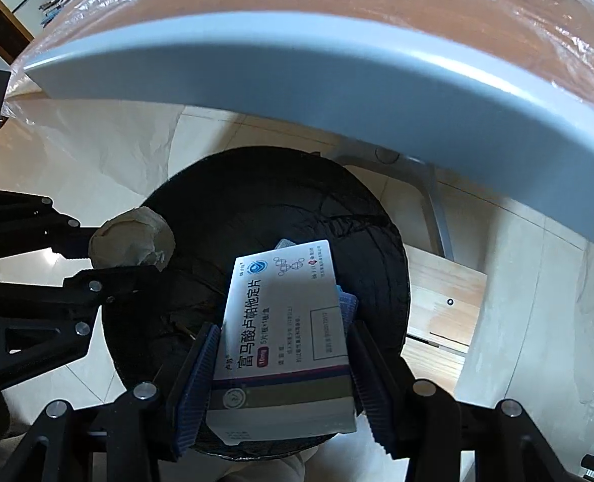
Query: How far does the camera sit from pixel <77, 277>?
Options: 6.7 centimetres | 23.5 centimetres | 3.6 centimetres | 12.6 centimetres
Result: 12.6 centimetres
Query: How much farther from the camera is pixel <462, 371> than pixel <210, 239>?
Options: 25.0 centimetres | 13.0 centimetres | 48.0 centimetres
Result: 48.0 centimetres
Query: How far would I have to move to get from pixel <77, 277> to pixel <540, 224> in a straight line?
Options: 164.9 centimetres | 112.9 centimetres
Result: 112.9 centimetres
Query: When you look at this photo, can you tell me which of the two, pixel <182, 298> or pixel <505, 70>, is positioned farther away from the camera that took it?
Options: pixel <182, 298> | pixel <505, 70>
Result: pixel <182, 298>
